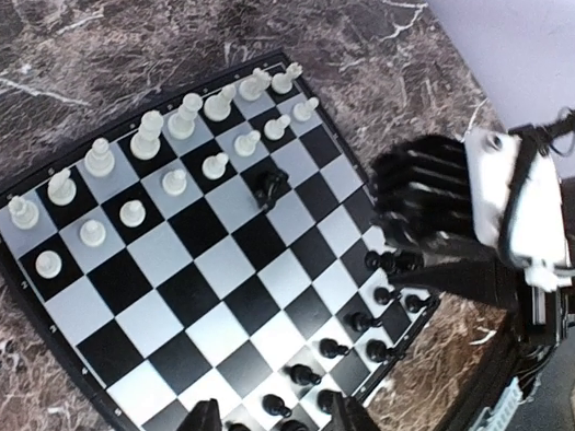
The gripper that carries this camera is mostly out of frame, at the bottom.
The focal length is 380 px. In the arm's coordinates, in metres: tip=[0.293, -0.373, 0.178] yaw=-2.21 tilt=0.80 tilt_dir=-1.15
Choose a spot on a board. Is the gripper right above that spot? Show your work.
Board: pixel (195, 306)
Where the gripper would land: (170, 356)
Offset right in the image ~ 0.017 m
Offset up in the image ~ 0.033 m
Image right, in the arm's axes = (cos(yaw), sin(yaw)) = (cos(-2.21), sin(-2.21)) = (-0.597, -0.803)
Image up, in the arm's axes = (-sin(yaw), cos(yaw)) = (0.803, -0.597)
Move = offset right * image right + offset up * image up = 0.017 * (-0.597, -0.803) + 0.033 * (0.803, -0.597) = (0.016, -0.033) m
Goal = tip + move = (0.293, -0.373) + (0.016, -0.033) = (0.309, -0.406) m
Distance to move = sqrt(0.016**2 + (-0.033)**2) = 0.037 m
Lined up (within 0.02 m)? 0.037 >= 0.02, so no
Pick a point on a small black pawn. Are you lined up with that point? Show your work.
Small black pawn: pixel (302, 375)
Where the gripper would land: (170, 356)
Offset right in the image ~ 0.091 m
Offset up in the image ~ -0.017 m
Image right, in the arm's axes = (cos(yaw), sin(yaw)) = (cos(-2.21), sin(-2.21)) = (-0.597, -0.803)
Image up, in the arm's axes = (-sin(yaw), cos(yaw)) = (0.803, -0.597)
Move = offset right * image right + offset up * image up = 0.091 * (-0.597, -0.803) + (-0.017) * (0.803, -0.597) = (-0.068, -0.063) m
Goal = tip + move = (0.293, -0.373) + (-0.068, -0.063) = (0.225, -0.436) m
Distance to move = sqrt((-0.068)**2 + (-0.063)**2) = 0.093 m
Lined up (within 0.02 m)? 0.093 >= 0.02, so no
